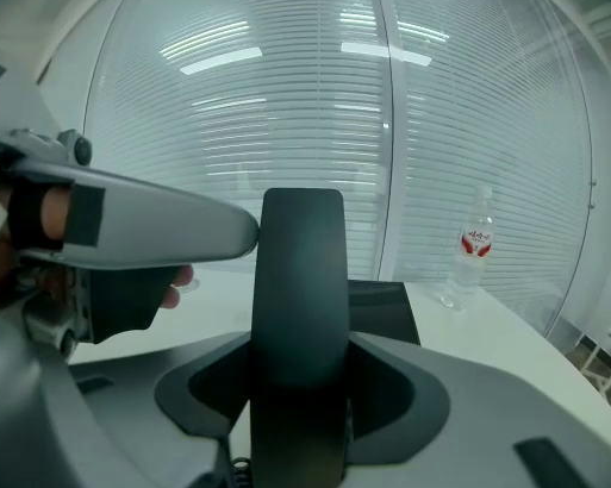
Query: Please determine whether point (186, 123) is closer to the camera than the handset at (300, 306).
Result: Nope
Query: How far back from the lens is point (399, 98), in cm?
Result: 27.9 cm
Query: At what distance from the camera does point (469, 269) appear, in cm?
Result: 24.2 cm
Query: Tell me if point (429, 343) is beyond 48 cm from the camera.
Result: Nope
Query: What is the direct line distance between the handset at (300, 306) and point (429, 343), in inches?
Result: 11.5 in
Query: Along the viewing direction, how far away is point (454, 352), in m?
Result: 0.216 m
